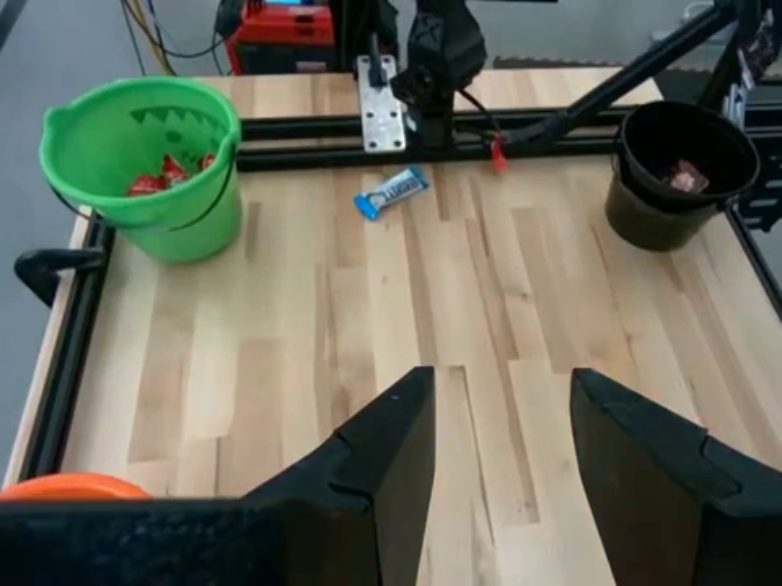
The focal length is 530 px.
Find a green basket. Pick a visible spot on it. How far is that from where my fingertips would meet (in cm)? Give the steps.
Where the fingertips would meet: pixel (506, 390), depth ≈ 11.0 cm
Green basket: pixel (147, 119), depth ≈ 53.7 cm
Ahead = object depth - fingertip depth = 53.7 - 11.0 = 42.7 cm
Right of the fingertips ≈ -32.8 cm
Down from the fingertips ≈ -20.2 cm
Total distance = √(ahead² + right² + down²) = √(42.7² + (-32.8)² + (-20.2)²) = 57.5 cm
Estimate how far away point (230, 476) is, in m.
0.46
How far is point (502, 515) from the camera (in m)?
0.46
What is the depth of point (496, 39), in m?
2.25
